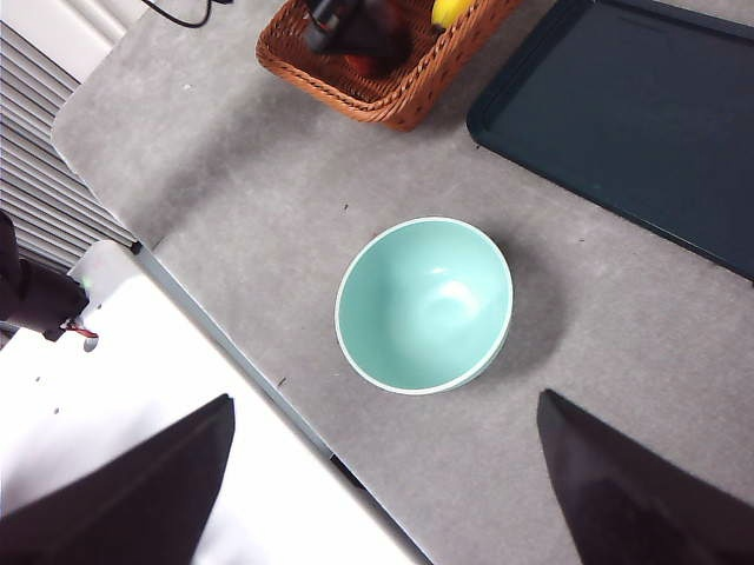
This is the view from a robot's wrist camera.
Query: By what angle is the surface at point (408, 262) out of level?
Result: 62°
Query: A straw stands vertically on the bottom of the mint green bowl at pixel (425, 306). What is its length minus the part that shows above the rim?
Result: 0.064 metres
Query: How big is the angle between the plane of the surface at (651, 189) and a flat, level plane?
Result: 1°
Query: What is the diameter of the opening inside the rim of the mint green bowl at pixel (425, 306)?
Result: 0.109 metres
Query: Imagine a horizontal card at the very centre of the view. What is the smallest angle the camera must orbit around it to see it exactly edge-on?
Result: 58°
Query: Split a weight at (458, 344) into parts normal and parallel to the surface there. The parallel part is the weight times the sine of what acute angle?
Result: 15°
